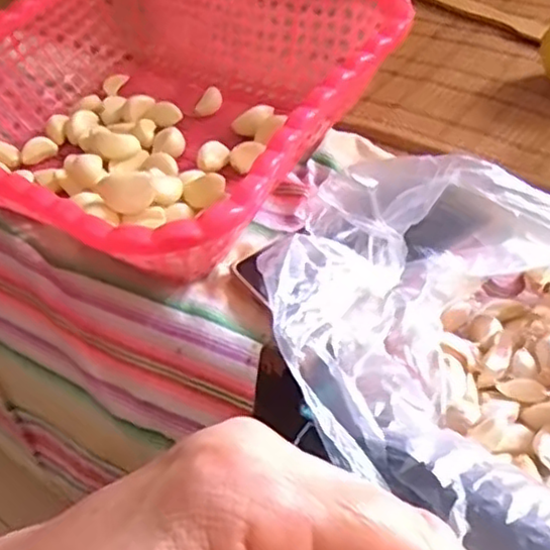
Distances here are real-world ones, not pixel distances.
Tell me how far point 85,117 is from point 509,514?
0.422m

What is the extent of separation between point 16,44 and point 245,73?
0.181 metres

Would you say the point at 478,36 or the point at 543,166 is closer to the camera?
the point at 543,166

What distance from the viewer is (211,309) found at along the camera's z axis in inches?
16.41

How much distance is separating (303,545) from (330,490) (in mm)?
13

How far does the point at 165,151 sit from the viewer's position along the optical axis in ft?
1.681

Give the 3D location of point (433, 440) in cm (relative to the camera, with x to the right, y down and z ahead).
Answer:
(5.8, 6.0, 25.9)

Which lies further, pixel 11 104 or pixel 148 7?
pixel 148 7

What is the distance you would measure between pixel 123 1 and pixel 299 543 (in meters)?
0.551

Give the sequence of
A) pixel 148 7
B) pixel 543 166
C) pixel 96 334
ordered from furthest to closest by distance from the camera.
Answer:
pixel 148 7, pixel 543 166, pixel 96 334

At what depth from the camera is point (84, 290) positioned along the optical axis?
44.1 cm

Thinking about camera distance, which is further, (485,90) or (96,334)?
(485,90)

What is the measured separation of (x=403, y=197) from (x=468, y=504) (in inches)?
6.89

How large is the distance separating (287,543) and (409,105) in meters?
0.462

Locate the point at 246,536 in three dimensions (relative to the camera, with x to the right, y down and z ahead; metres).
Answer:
(-0.006, 0.054, 0.144)

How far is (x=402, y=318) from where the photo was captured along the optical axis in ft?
1.188

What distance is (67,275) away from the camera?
0.451 metres

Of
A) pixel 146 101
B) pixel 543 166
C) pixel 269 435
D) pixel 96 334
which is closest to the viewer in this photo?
pixel 269 435

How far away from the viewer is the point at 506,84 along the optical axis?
1.861 ft

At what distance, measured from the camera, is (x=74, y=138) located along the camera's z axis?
529mm

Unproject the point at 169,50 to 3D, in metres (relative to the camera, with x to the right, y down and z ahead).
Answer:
(-0.097, -0.204, 0.625)

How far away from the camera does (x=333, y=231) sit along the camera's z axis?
363 millimetres

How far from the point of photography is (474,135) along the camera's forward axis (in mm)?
519
